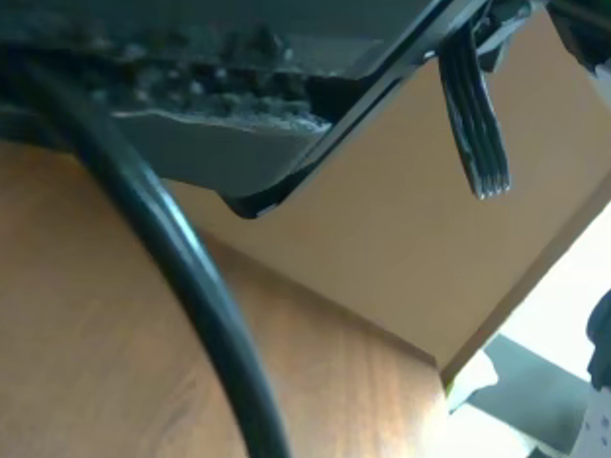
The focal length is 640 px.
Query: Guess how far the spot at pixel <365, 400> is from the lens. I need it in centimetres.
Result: around 84.8 centimetres
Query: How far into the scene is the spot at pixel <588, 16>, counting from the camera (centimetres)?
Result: around 20.0 centimetres
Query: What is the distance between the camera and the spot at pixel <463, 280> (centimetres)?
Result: around 104.5 centimetres
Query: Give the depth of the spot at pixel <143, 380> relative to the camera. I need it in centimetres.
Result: around 65.3 centimetres
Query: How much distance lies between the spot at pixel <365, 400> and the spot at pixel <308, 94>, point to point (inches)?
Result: around 31.6 inches
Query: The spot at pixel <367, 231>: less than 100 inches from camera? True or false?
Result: true
